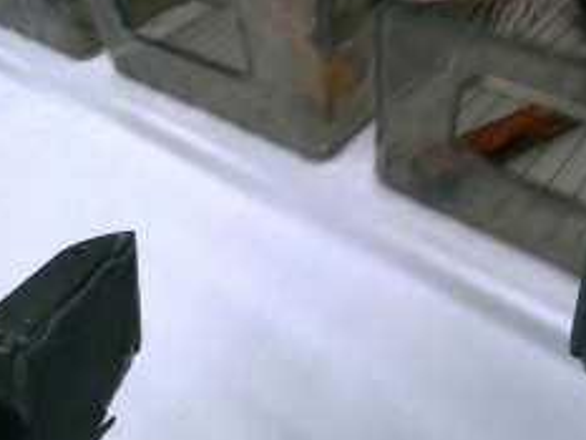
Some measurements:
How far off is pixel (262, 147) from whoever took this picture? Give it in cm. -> The estimated depth of pixel (262, 147) from the camera is 24.5 cm.
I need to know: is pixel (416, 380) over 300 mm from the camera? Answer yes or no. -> No
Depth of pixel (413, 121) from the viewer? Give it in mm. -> Relative to the camera, pixel (413, 121) sits at a depth of 188 mm.
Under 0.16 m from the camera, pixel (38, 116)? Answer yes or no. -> No
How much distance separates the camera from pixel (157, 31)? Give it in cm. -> In camera coordinates, pixel (157, 31) has a depth of 32.6 cm.
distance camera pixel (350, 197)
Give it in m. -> Looking through the camera, pixel (350, 197) is about 0.218 m away.
